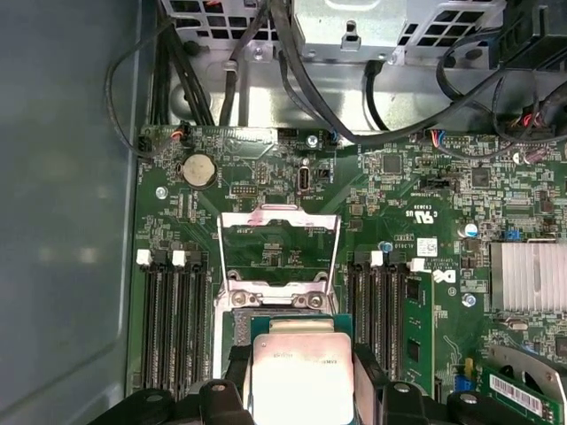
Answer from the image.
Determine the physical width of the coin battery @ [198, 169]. 0.8in wide.
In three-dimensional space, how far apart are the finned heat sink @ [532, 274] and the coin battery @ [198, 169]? 8.4in or so.
